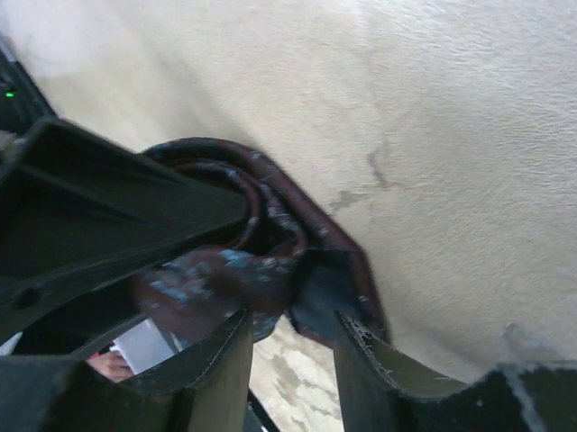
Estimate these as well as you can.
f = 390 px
What distance separates the spot at pixel 390,242 from the camera? No need to be exact. Don't use digits. One hundred thirty-four millimetres
Depth estimate for the spot at pixel 432,31, please. No need to be exact. Don't use digits. Ninety-five millimetres
Give me the range from the camera to the spot at pixel 531,289. No need to be exact. Don't use digits. One hundred two millimetres
Depth reading at the spot at pixel 478,121? No need to be exact. Don't use digits. Ninety-five millimetres
